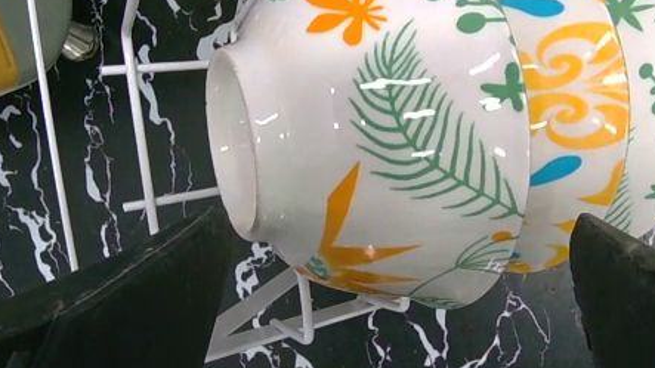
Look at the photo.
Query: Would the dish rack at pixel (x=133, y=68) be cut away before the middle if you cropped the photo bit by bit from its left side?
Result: yes
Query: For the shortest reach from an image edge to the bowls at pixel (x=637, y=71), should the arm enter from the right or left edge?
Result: right
